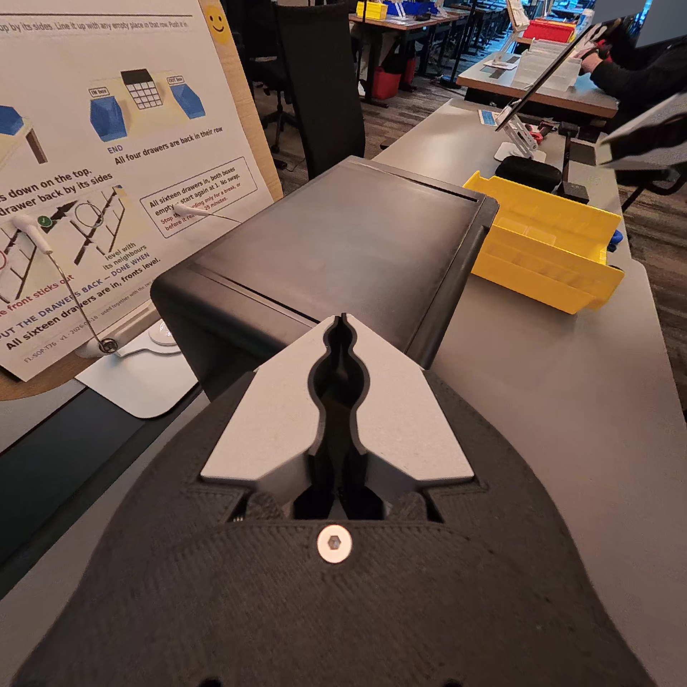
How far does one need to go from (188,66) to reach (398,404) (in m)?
0.337

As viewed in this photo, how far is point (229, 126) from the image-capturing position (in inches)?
11.41

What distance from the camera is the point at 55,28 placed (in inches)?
7.06

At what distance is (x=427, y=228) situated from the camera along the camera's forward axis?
0.746 feet

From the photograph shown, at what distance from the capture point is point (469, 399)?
38.4 cm

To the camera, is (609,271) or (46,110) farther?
(609,271)

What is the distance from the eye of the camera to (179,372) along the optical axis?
1.194 feet

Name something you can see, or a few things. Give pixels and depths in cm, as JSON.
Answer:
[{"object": "grey bench", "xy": [539, 390], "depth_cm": 40.3}, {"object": "black plastic cabinet", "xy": [334, 238], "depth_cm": 20.6}]

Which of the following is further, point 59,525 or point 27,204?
point 59,525

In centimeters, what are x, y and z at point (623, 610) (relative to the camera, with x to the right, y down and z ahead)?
(25.4, 24.2, 26.2)

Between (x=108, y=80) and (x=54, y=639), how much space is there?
1.010 ft

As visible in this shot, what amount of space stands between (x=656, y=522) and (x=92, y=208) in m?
0.606

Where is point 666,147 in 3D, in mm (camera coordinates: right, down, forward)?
(367, -223, 328)

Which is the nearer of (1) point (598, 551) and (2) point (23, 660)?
(2) point (23, 660)

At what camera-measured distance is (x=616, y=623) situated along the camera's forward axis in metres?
0.256

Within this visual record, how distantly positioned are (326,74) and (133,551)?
117.0cm

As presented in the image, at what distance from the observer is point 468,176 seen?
3.020 feet

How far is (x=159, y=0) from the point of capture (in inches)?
8.69
